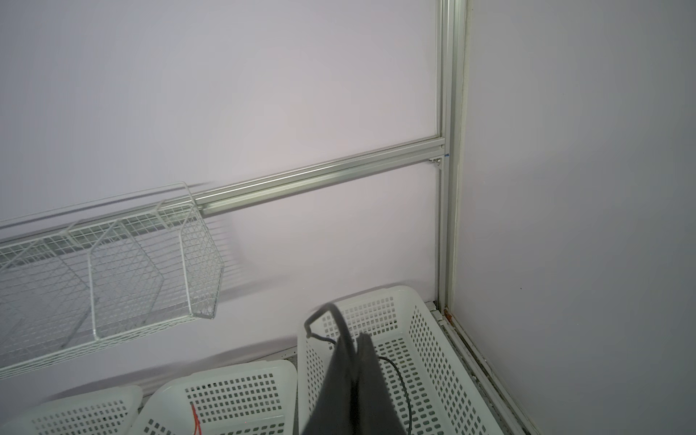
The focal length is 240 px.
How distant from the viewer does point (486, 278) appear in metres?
0.478

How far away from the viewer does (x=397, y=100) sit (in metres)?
0.427

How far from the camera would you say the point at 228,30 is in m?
0.335

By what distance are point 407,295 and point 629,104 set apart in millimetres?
433

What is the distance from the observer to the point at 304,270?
53.0 centimetres

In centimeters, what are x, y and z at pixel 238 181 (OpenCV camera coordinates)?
(-19.1, -4.4, 41.4)

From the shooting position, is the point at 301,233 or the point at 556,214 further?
the point at 301,233

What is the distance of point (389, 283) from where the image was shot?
59.8 centimetres

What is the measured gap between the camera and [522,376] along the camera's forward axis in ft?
1.426

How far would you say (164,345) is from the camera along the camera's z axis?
0.516 meters

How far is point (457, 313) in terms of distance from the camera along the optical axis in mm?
605

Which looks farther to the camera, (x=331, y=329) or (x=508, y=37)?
(x=331, y=329)

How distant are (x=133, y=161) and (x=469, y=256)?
61.7 cm

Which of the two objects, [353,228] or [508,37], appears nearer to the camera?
[508,37]

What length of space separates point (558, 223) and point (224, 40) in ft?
1.645

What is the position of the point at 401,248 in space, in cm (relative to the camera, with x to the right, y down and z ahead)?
(11.6, 8.6, 56.5)

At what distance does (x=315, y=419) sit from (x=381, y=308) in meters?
0.519
